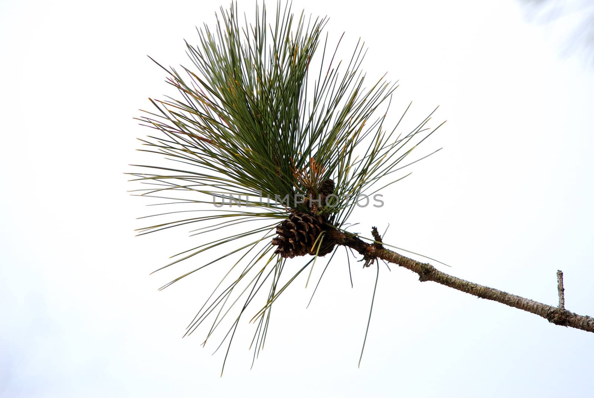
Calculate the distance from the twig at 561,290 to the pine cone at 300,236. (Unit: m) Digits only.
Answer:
0.252
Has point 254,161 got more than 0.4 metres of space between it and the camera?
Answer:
yes
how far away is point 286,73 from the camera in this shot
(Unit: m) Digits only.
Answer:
0.766
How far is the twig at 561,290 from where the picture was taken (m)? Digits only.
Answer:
0.674
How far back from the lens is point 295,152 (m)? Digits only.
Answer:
0.769
